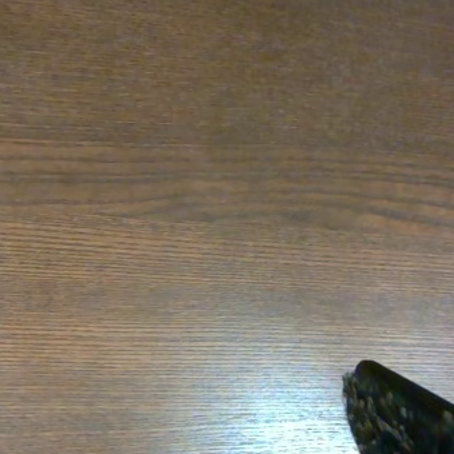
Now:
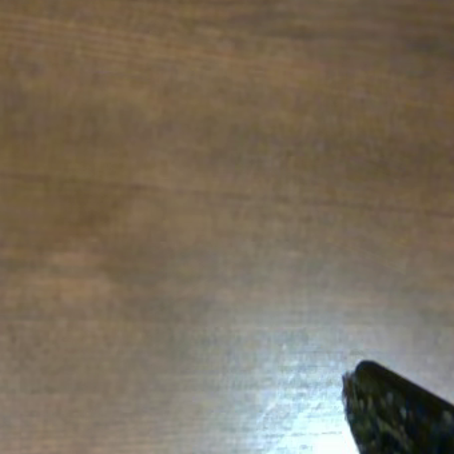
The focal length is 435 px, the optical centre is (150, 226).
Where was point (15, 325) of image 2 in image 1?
out of view
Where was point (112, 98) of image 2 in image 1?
[60, 276]
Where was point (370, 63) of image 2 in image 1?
[254, 235]
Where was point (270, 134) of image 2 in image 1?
[177, 293]
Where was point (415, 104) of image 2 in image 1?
[289, 263]
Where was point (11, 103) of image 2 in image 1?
out of view
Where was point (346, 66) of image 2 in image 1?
[235, 239]
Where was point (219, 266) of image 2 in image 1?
[140, 388]
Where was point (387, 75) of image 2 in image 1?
[267, 243]
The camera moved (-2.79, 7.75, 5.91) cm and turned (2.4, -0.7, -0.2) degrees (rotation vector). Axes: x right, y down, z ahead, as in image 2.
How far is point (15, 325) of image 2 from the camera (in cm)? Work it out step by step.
In image 1: out of view, so can't triangulate
Estimated depth ≈ 14.8 cm
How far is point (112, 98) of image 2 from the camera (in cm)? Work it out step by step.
In image 1: (60, 276)
Lens distortion: small
Corrected for the turn = (60, 276) rotated by (-2.4, 0.7, 0.2) degrees = (65, 294)
Disparity in y = 294 - 98 = 196 px
Pixels from centre = 294 - 226 = 68 px
Depth = (focal length × move down - pixels from centre × move ahead) / disparity = (435 × 7.75 - 68 × 5.91) / 196 = (3371.25 - 401.88) / 196 = 2969.37 / 196 = 15.1 cm
